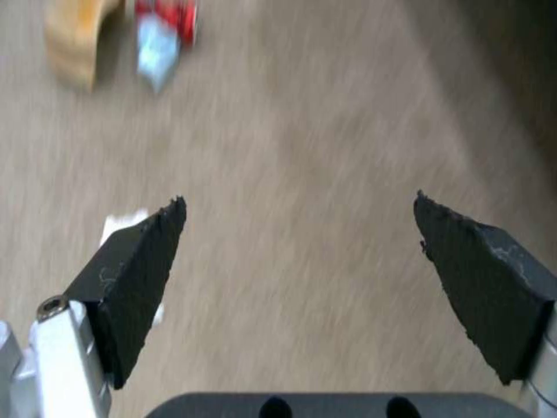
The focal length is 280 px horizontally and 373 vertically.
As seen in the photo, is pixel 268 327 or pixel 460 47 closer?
pixel 268 327

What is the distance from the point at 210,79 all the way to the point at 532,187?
2.010 ft

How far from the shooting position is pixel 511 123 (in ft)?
1.818

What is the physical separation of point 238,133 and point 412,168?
31.5 cm

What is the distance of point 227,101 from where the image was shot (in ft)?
1.746

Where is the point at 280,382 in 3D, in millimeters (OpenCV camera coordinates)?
(1, 167, 366)

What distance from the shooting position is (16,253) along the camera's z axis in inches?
15.81

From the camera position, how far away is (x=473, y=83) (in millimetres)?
598

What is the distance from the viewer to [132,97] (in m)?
0.518

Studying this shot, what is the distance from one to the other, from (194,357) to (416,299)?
0.320 metres

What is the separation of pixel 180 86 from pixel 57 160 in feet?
0.729

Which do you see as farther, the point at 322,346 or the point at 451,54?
the point at 451,54

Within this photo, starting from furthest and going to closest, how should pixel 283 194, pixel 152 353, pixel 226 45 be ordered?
pixel 226 45 > pixel 283 194 > pixel 152 353

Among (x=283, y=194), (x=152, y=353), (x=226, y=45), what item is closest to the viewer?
(x=152, y=353)

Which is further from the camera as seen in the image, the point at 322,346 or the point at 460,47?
the point at 460,47

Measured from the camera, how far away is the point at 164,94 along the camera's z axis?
52.5 cm

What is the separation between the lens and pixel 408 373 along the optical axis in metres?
0.381

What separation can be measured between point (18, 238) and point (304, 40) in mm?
565

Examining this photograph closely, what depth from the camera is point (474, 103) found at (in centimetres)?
57.9

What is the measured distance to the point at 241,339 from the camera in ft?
1.252

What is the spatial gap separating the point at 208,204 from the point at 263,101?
190 mm

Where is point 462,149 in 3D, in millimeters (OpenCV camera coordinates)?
(343, -86, 529)

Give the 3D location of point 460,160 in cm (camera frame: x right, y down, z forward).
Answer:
(33.4, -6.9, 52.0)
